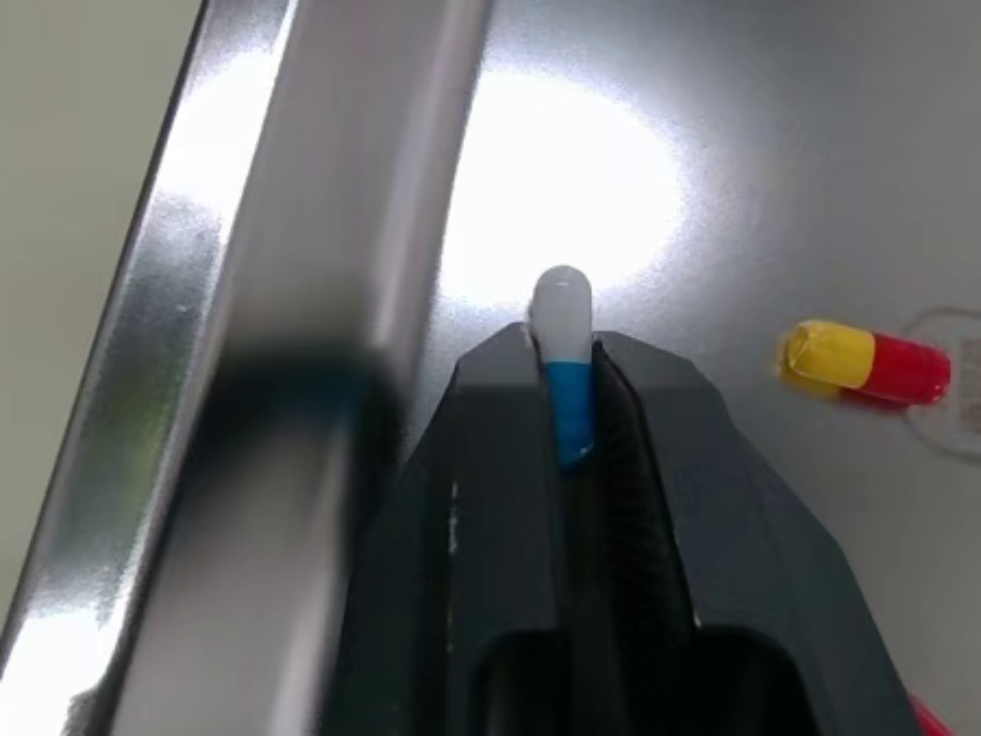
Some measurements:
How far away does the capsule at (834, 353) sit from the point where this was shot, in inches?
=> 4.3
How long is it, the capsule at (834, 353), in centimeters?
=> 2.3
